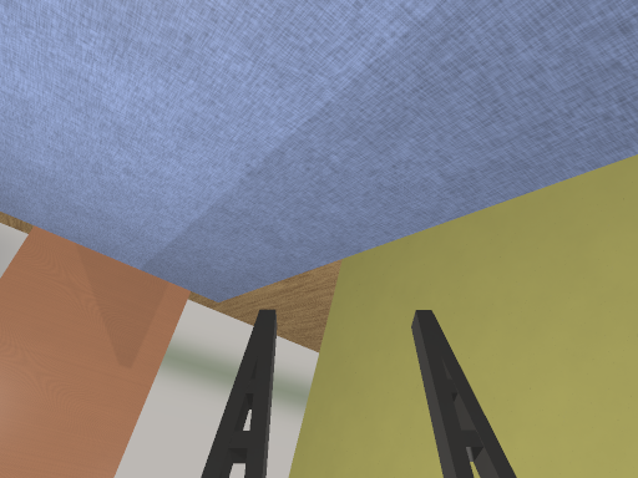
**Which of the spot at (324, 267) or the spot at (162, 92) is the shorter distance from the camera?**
the spot at (162, 92)

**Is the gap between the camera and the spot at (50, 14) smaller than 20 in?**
yep

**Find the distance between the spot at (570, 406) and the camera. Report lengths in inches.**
21.4 in

